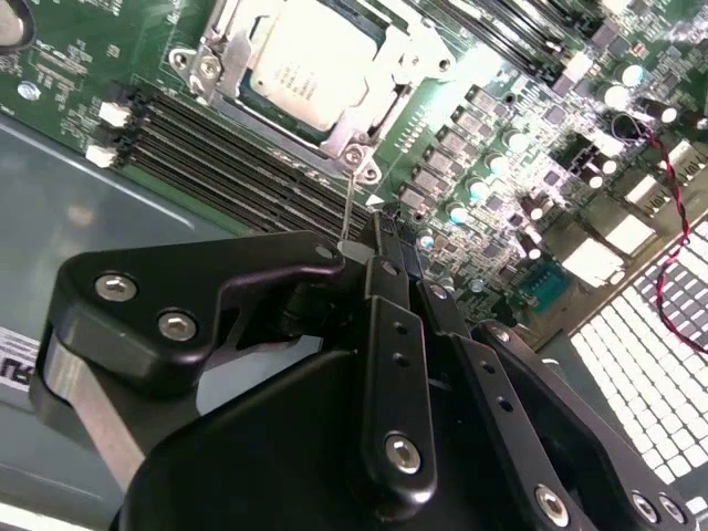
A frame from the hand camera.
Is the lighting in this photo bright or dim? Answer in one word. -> Bright
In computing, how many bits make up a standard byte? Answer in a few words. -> Eight bits
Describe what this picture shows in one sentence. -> A black robotic gripper reaches toward a green computer motherboard with a processor socket, black memory slots and many small electronic components.
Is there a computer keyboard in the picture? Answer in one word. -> No
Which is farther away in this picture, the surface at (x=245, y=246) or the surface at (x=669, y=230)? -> surface at (x=669, y=230)
